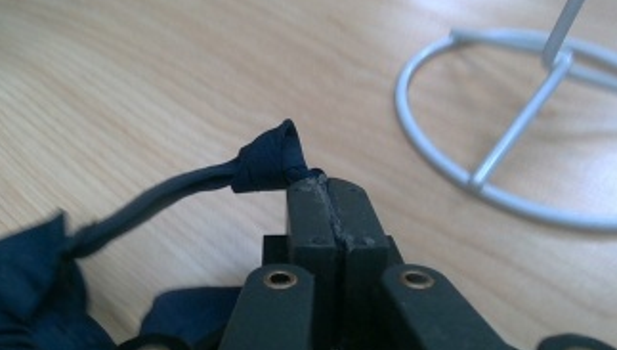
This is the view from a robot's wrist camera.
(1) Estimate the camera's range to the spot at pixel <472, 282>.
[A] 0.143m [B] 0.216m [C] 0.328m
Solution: A
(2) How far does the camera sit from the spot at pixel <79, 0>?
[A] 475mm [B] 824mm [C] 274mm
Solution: C
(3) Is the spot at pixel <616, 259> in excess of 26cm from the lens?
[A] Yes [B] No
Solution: B
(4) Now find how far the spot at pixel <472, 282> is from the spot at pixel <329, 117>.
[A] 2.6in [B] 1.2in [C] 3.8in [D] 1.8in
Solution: C
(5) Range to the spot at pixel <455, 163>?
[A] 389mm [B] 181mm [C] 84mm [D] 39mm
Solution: B
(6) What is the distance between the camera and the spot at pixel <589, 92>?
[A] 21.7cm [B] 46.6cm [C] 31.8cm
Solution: A
